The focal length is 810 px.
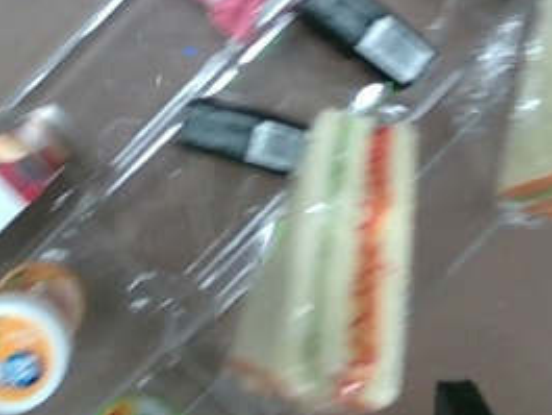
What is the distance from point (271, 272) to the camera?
37.0cm

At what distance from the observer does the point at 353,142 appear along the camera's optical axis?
38.9 centimetres

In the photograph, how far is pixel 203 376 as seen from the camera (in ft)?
1.886

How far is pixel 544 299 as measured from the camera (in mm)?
588

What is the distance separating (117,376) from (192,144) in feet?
0.752

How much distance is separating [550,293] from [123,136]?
0.322 m

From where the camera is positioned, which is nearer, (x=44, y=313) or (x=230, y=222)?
(x=44, y=313)

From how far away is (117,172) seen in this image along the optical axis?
1.786 ft

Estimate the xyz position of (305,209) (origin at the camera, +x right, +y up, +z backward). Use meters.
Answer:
(0.013, 0.000, -0.359)

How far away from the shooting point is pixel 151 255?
0.556m

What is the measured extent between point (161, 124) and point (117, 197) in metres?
0.058

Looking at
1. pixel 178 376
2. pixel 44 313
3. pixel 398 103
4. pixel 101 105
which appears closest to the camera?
pixel 44 313

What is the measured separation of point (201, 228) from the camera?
1.824 ft

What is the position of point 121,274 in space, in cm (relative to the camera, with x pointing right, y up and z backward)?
(-10.6, -4.5, -55.6)

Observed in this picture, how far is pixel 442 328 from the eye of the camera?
58.5 centimetres

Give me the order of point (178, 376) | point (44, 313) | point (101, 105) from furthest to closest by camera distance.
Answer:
point (178, 376), point (101, 105), point (44, 313)

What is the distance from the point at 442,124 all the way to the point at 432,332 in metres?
0.149

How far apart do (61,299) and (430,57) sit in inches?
9.15

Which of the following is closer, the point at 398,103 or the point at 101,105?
the point at 398,103

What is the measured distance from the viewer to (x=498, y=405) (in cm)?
60.0

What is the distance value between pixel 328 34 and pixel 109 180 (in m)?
0.209

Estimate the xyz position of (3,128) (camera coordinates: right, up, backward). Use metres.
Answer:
(-0.184, 0.053, -0.533)

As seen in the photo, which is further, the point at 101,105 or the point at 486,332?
the point at 486,332
